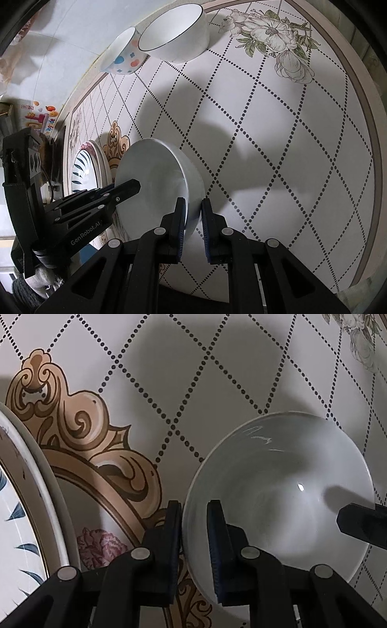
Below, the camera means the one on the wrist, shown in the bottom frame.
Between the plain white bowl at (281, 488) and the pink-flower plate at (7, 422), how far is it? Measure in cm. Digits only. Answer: 17.7
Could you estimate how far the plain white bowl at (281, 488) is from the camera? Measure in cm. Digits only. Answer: 15.7
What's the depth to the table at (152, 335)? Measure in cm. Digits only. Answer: 15.9
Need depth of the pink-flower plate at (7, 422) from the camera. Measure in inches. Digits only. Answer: 4.1
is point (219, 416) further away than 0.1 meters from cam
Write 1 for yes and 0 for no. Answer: 1
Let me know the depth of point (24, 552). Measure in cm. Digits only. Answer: 11.9
